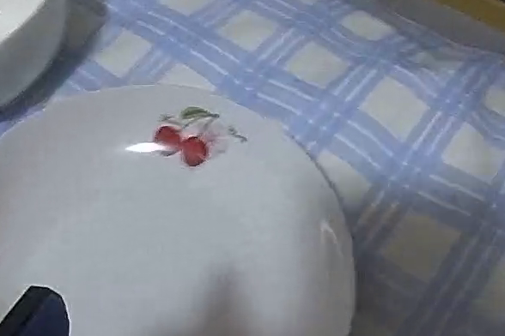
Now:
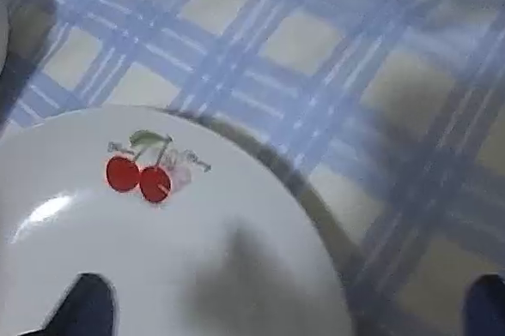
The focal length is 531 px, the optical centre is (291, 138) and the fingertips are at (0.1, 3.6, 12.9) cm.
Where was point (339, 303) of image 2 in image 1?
[345, 244]
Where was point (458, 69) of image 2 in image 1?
[431, 96]
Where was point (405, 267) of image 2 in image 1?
[386, 228]
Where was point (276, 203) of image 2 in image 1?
[299, 167]
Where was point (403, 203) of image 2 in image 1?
[385, 184]
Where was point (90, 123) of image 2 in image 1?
[147, 96]
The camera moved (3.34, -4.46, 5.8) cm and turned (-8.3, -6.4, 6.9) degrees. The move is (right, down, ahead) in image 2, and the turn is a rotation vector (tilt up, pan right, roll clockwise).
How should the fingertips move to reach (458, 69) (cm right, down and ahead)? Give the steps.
In image 1: (431, 96)
Lens distortion: small
With the camera's turn undone = (431, 96) rotated by (8.3, 6.4, -6.9) degrees = (490, -7)
Shift in y = -7 - 69 = -76 px
Pixels from centre = -7 - 138 = -145 px
Depth = (focal length * move down - pixels from centre * move ahead) / shift = (531 * (-4.46) - (-145) * 5.8) / (-76) = (-2368.26 - (-841)) / (-76) = -1527.26 / (-76) = 20.1 cm
Right of the camera ≈ 6.6 cm
Down from the camera ≈ -2.7 cm
From the fingertips = (right, down, depth) - fingertips = (6.6, -2.7, 20.1) - (0.1, 3.6, 12.9) = (6.5, -6.3, 7.2) cm
Between the fingers? no
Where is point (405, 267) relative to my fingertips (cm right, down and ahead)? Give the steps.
In image 1: (386, 228)
Lens distortion: small
With the camera's turn undone = (386, 228) rotated by (8.3, 6.4, -6.9) degrees = (453, 136)
Shift in y = 136 - 267 = -131 px
Pixels from centre = 136 - 138 = -2 px
Depth = (focal length * move down - pixels from centre * move ahead) / shift = (531 * (-4.46) - (-2) * 5.8) / (-131) = (-2368.26 - (-11.6)) / (-131) = -2356.66 / (-131) = 18.0 cm
Right of the camera ≈ 4.0 cm
Down from the camera ≈ 4.5 cm
From the fingertips = (right, down, depth) - fingertips = (4.0, 4.5, 18.0) - (0.1, 3.6, 12.9) = (3.9, 0.9, 5.1) cm
Between the fingers? no
